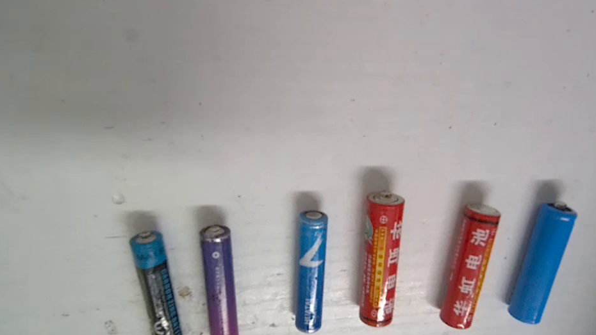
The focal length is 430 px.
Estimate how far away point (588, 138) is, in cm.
17.4
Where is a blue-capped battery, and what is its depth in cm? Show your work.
Position in the image: (557, 217)
Edges: (522, 321), (561, 202)
Size in the image = sqrt((561 - 522)^2 + (321 - 202)^2) = 125 px
Real size ≈ 5.0 cm
Depth = focal length * real size / size in the image = 430 * 5.0 / 125 = 17.2 cm
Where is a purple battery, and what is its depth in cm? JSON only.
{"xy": [215, 236], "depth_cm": 14.0}
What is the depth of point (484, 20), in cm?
14.5
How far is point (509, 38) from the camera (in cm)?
15.0
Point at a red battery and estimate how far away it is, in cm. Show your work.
Position in the image: (480, 217)
Edges: (454, 327), (483, 205)
Size in the image = sqrt((483 - 454)^2 + (327 - 205)^2) = 125 px
Real size ≈ 4.9 cm
Depth = focal length * real size / size in the image = 430 * 4.9 / 125 = 16.9 cm
